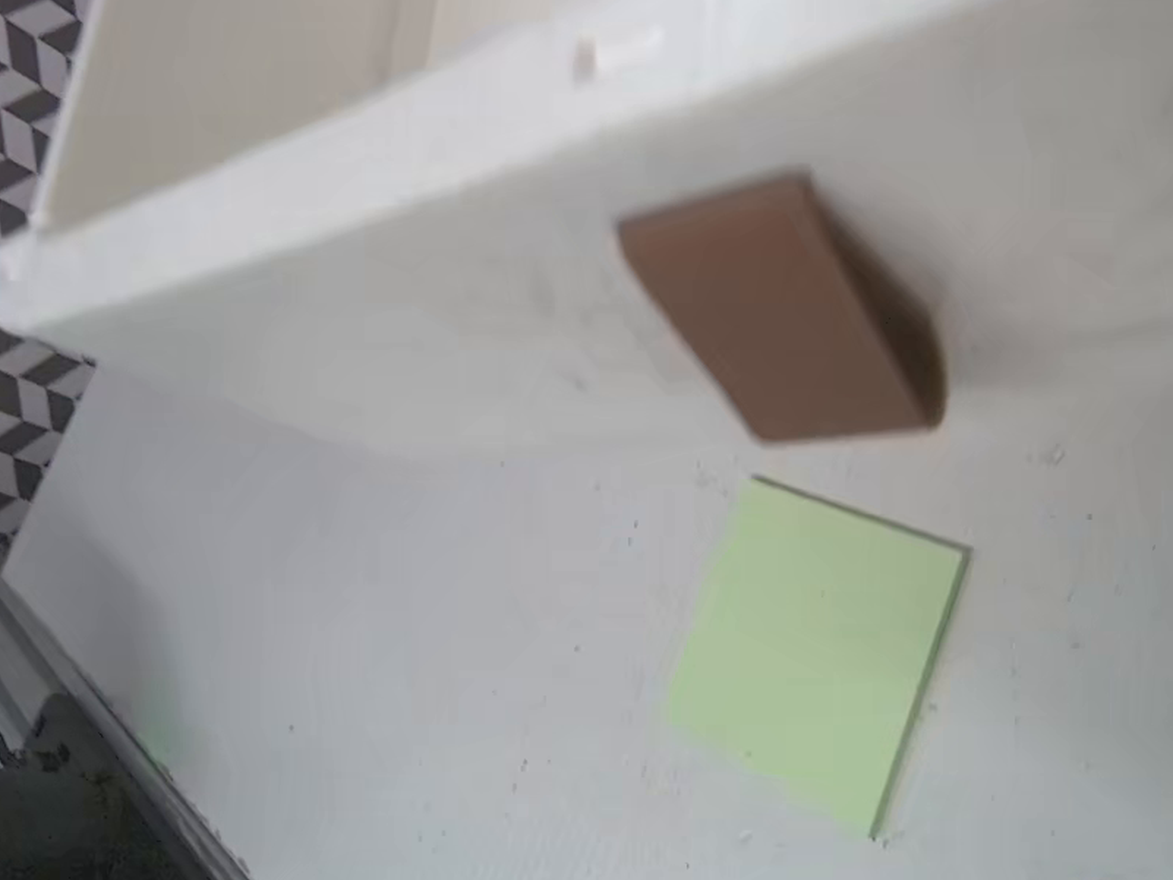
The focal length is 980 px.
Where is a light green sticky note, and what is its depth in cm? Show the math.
Pixel: (822, 590)
Endpoints: (694, 618), (919, 693)
Span in pixels = sqrt((919 - 694)**2 + (693 - 618)**2) = 237 px
Real span ~ 6.8 cm
Depth = focal length * real span / span in pixels = 980 * 6.8 / 237 = 28.1 cm
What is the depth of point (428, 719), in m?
0.360
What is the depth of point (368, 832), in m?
0.358
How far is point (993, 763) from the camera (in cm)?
24.5
